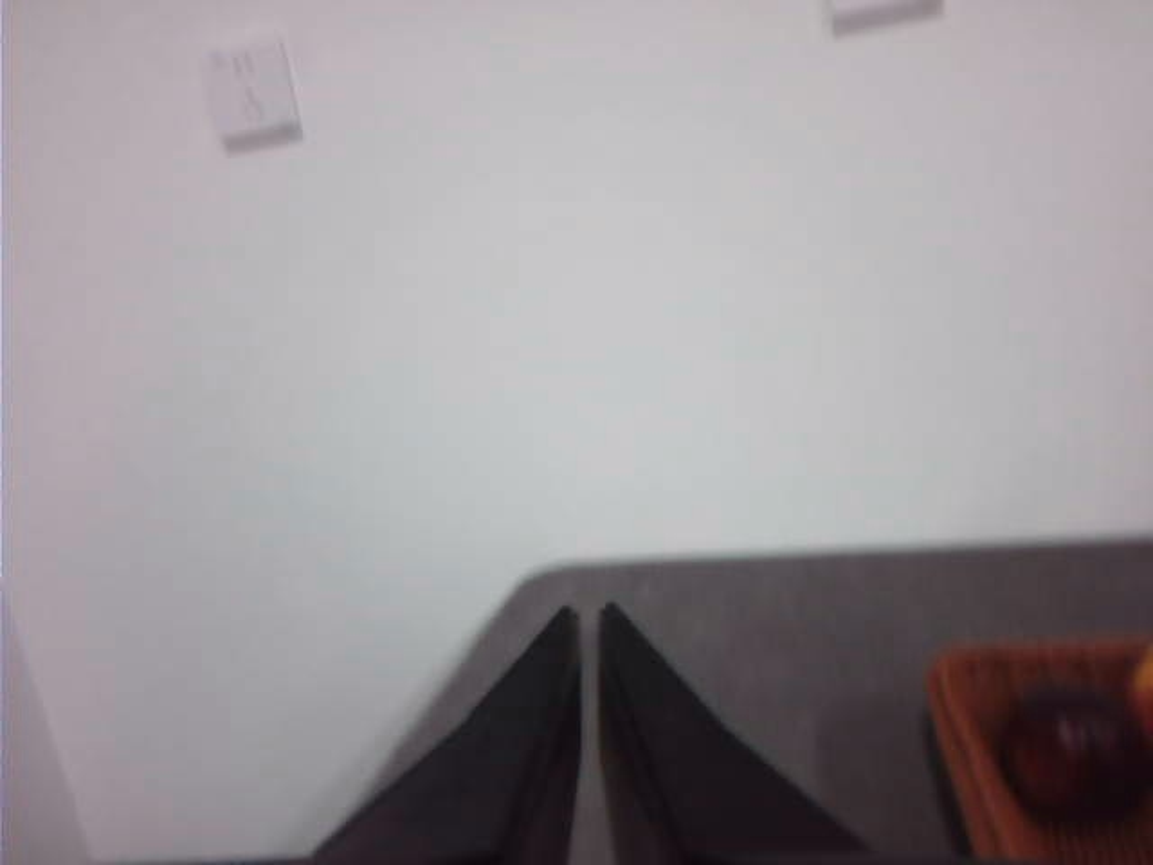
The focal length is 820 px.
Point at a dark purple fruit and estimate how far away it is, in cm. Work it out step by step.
Location: (1074, 755)
Edge pixels: (1074, 689), (1074, 819)
Apparent span = 819 − 689 = 130 px
Real span ≈ 5.8 cm
Depth = focal length × real span ÷ apparent span = 820 × 5.8 ÷ 130 = 36.6 cm
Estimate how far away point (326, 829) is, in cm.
92.2
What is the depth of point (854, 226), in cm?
68.5
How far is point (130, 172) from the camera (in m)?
0.77
